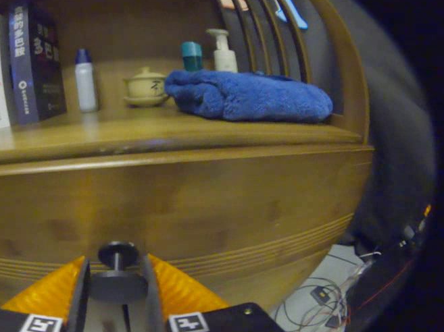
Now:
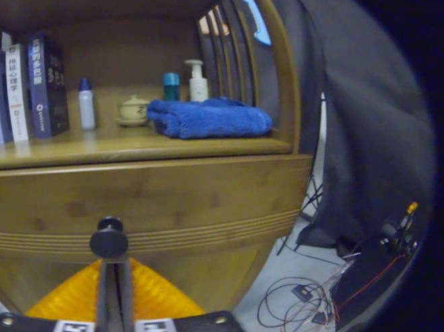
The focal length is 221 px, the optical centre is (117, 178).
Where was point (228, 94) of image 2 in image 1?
[264, 70]
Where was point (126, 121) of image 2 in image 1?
[137, 100]
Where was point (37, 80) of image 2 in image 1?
[19, 52]
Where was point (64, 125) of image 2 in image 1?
[58, 107]
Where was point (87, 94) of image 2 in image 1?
[85, 67]
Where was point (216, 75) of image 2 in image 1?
[246, 49]
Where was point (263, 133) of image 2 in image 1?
[324, 119]
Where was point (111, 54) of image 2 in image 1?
[115, 23]
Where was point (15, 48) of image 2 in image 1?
out of view
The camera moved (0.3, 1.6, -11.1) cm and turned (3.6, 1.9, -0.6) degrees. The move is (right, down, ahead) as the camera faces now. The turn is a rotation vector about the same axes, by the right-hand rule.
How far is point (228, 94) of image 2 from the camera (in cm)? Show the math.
In image 1: (264, 70)
Lens distortion: too large to triangulate
Depth by eye ≈ 40.2 cm
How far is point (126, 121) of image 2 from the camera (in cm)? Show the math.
In image 1: (137, 100)
Lens distortion: too large to triangulate
Depth by eye ≈ 46.8 cm
